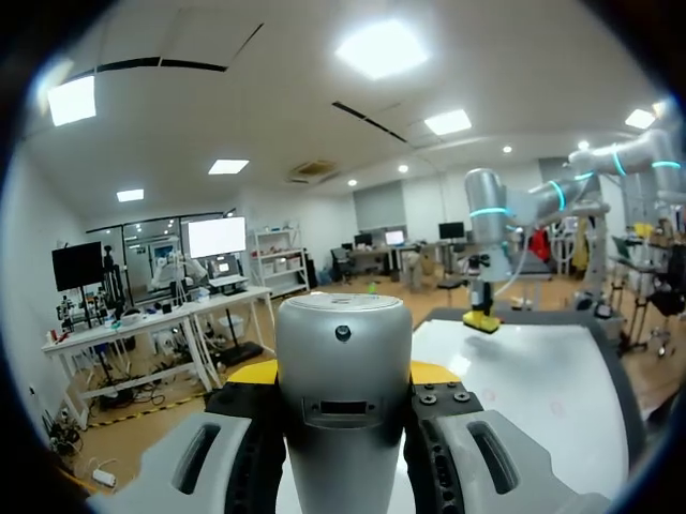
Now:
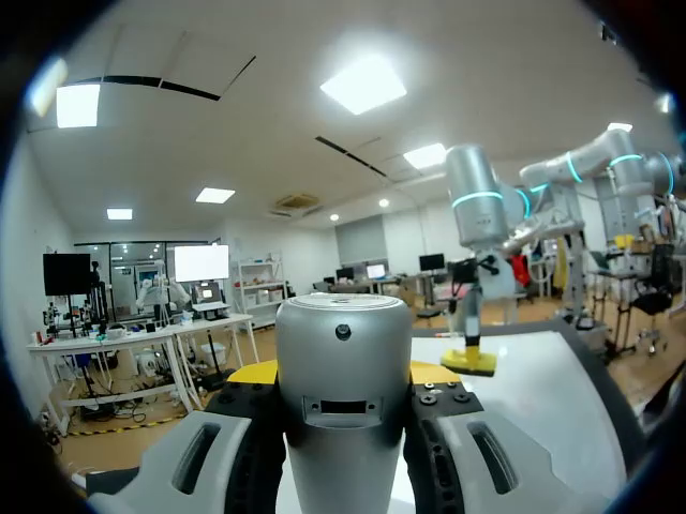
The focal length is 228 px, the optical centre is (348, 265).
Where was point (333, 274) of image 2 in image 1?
[351, 240]
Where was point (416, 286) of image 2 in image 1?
[435, 254]
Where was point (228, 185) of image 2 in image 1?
[242, 155]
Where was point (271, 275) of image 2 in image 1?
[289, 243]
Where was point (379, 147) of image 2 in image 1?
[400, 113]
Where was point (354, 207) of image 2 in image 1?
[372, 172]
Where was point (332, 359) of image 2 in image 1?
moved
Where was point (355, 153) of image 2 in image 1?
[374, 118]
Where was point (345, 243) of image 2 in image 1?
[364, 209]
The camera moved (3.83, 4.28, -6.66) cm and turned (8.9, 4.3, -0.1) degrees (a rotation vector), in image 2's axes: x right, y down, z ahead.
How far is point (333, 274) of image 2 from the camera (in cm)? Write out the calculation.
In image 1: (351, 240)
Lens distortion: small
Without the rotation = (351, 240) rotated by (-8.9, -4.3, 0.1) degrees = (334, 276)
Shift in y = 276 - 274 = 2 px, too small to triangulate
Estimated depth ≈ 623.2 cm
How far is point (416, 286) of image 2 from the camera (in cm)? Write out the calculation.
In image 1: (435, 254)
Lens distortion: small
Without the rotation = (435, 254) rotated by (-8.9, -4.3, 0.1) degrees = (416, 289)
Shift in y = 289 - 286 = 3 px, too small to triangulate
Estimated depth ≈ 503.1 cm
